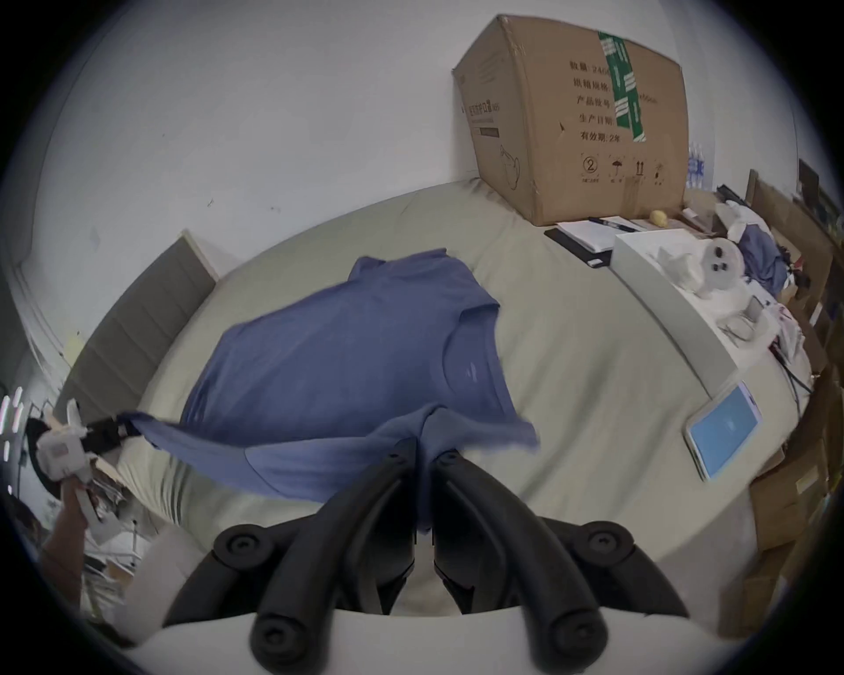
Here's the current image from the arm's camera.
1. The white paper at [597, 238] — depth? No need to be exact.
I'd say 385 millimetres.
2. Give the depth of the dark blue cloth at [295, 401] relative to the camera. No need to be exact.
Estimated at 322 millimetres.
